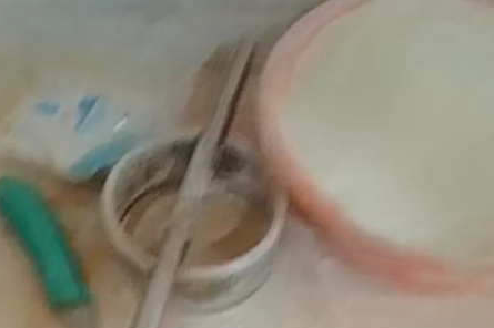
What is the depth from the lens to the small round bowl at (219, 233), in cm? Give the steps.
Edges: (100, 218), (287, 218)
Actual size across the line of sight ~ 13.5 cm
Apparent size = 287 - 100 = 187 px
Focal length ~ 820 px
Distance from the camera = focal length * actual size / apparent size = 820 * 13.5 / 187 = 59.2 cm
